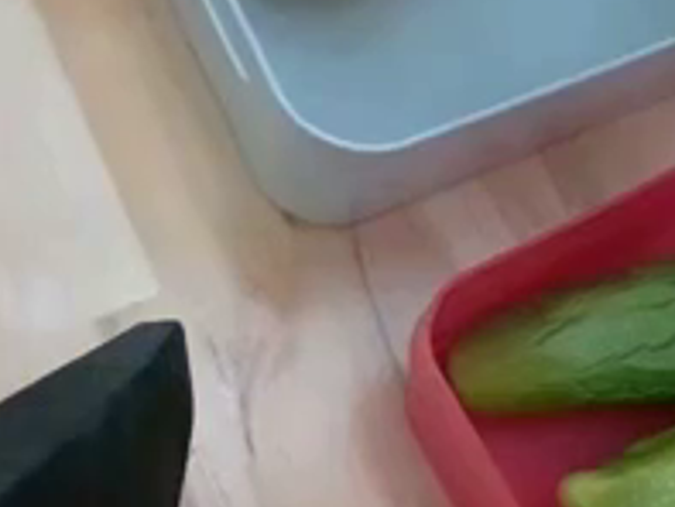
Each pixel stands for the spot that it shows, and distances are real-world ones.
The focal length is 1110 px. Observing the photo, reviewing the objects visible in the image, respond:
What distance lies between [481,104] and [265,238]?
0.09m

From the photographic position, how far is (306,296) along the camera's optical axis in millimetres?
341

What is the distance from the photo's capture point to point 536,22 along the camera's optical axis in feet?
1.26

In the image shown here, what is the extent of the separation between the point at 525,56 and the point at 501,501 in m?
0.17

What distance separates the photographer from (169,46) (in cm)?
36.0

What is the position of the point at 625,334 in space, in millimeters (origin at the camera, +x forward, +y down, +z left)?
(313, 22, -82)

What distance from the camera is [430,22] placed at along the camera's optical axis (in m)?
0.38

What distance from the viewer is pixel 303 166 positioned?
30.1 cm

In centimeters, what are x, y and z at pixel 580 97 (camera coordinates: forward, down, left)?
(31.0, -4.4, -6.9)

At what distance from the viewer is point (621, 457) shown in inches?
12.09

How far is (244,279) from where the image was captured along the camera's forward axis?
0.34 m

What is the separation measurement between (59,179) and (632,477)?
0.611ft

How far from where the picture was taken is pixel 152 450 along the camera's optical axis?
9.7 cm

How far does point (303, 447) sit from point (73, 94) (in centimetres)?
12.9

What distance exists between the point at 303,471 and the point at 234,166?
3.76 inches

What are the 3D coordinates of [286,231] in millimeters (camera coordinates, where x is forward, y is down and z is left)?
(347, -7, 15)

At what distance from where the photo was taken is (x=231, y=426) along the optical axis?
0.33 m
